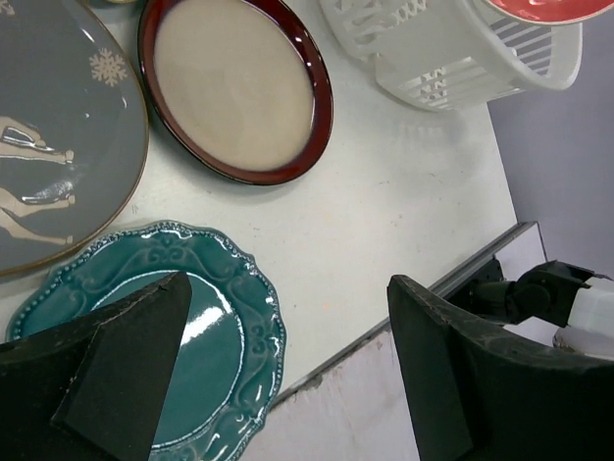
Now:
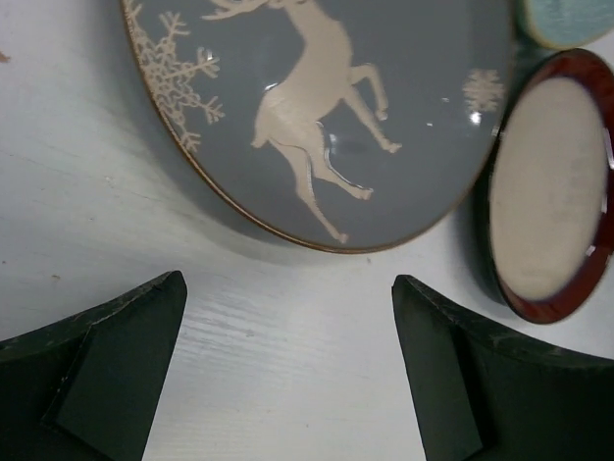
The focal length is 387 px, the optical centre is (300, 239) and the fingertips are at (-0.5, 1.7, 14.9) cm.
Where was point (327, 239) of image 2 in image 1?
[56, 249]
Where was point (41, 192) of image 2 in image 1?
out of view
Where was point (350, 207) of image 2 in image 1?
[63, 216]
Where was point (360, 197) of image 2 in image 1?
[68, 204]
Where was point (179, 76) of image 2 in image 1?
out of view
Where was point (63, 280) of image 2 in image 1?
out of view
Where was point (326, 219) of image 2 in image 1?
[48, 237]
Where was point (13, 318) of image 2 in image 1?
out of view
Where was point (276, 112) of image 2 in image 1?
out of view
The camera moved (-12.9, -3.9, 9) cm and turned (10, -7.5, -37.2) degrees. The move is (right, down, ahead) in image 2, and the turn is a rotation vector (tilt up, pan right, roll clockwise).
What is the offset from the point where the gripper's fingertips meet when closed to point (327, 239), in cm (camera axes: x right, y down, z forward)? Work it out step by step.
In image 1: (56, 249)
Lens distortion: small
Corrected for the turn = (56, 249) rotated by (-10, 7.5, 37.2) degrees = (141, 186)
Parallax in x = 141 - 327 = -186 px
Pixels from centre = 141 - 300 = -159 px
Depth = (focal length * move right - pixels from centre * move ahead) / parallax = (387 * (-12.9) - (-159) * 9) / (-186) = (-4992.3 - (-1431)) / (-186) = -3561.3 / (-186) = 19.1 cm
Right of the camera = (x - centre x) * depth / focal length = (327 - 300) * 19.1 / 387 = 1.3 cm
Down from the camera = (y - centre y) * depth / focal length = (239 - 239) * 19.1 / 387 = 0.0 cm
Offset = (right, down, depth) - fingertips = (1.3, 0.0, 19.1) - (-0.5, 1.7, 14.9) = (1.8, -1.7, 4.2) cm
Between the fingers? no
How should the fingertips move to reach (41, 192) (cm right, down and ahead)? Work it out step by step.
In image 1: out of view, so can't triangulate
Depth ~ 14.1 cm
Right of the camera ~ -9.6 cm
Down from the camera ~ -1.7 cm
Offset = (right, down, depth) - fingertips = (-9.6, -1.7, 14.1) - (-0.5, 1.7, 14.9) = (-9.1, -3.4, -0.8) cm
Between the fingers? no
